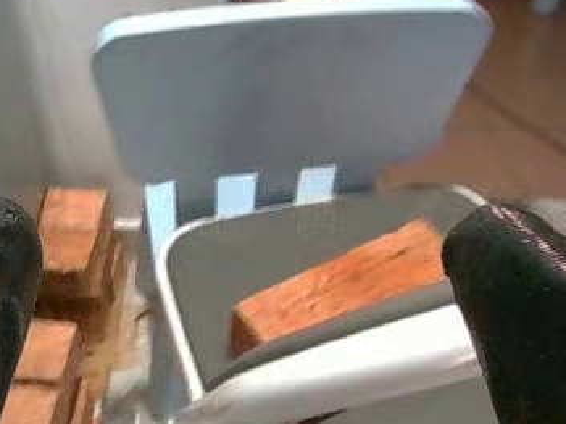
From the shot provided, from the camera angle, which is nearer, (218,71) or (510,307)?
(510,307)

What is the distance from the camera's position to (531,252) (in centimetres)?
8.8

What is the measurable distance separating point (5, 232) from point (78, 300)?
96.0cm

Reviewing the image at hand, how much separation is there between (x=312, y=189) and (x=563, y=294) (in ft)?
2.261

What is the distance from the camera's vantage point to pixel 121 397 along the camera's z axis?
100.2 cm

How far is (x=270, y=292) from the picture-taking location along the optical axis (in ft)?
1.825

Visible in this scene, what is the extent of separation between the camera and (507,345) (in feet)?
0.300

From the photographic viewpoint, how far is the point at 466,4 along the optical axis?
2.091 ft

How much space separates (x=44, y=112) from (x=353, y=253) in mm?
661

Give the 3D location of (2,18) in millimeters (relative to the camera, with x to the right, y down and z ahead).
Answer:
(-396, -273, 859)

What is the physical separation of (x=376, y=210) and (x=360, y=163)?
0.056 m

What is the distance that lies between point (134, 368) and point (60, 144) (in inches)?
15.77

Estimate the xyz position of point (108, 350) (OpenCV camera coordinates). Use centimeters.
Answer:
(-29.1, 23.2, 104.4)

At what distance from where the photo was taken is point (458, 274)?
10.5 centimetres

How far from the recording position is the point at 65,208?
1.035m

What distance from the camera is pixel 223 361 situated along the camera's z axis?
1.875ft

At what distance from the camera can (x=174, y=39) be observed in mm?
574

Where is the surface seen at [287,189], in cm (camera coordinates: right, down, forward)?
(0.3, -2.5, 75.7)
